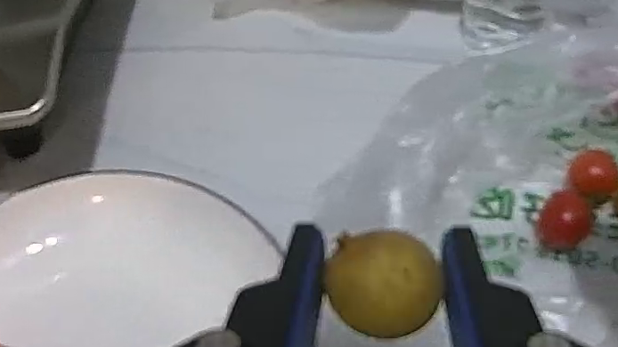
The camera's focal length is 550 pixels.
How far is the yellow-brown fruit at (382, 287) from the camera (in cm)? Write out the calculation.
Physical size ≈ 2.4 cm
Opposite edges: (382, 229), (382, 340)
Apparent size = 340 − 229 = 111 px
Distance = focal length × physical size / apparent size = 550 × 2.4 / 111 = 11.9 cm
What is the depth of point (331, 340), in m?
0.193
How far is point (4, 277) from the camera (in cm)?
19.1
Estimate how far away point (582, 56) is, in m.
0.276
